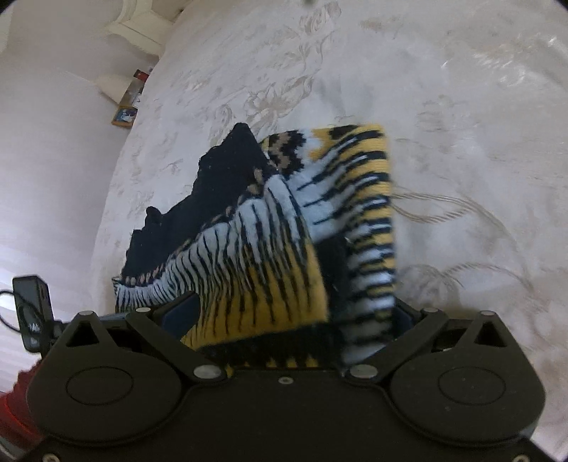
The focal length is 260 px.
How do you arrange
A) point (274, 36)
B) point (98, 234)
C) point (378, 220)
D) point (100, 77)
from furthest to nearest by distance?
point (100, 77)
point (98, 234)
point (274, 36)
point (378, 220)

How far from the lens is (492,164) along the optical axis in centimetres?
10.1

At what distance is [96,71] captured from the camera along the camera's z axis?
1121 millimetres

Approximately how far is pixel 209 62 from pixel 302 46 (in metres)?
0.346

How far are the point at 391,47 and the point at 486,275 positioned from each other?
7.03 inches

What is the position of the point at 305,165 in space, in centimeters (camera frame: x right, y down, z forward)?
(1.2, -4.9, 17.9)

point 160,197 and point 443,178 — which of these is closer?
point 443,178

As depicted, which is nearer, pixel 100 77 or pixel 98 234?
pixel 98 234

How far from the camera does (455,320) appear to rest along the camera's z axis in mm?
78

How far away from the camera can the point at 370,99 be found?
0.532ft

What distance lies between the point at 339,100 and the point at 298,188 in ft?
0.260

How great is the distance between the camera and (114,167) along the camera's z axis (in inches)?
54.45

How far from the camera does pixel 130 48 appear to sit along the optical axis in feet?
3.537

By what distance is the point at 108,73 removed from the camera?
3.682 feet

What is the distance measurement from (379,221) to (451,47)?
139mm

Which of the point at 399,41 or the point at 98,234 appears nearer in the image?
the point at 399,41

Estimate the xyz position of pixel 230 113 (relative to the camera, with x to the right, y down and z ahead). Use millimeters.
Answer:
(-74, -156, 306)

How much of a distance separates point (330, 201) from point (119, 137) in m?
1.807

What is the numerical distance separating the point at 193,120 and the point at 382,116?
0.357 meters

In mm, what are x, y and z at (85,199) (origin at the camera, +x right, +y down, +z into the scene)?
(-1207, -214, 1220)

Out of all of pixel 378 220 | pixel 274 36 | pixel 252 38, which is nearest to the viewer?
pixel 378 220

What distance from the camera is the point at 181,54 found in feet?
2.482

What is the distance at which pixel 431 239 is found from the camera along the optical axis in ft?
0.393
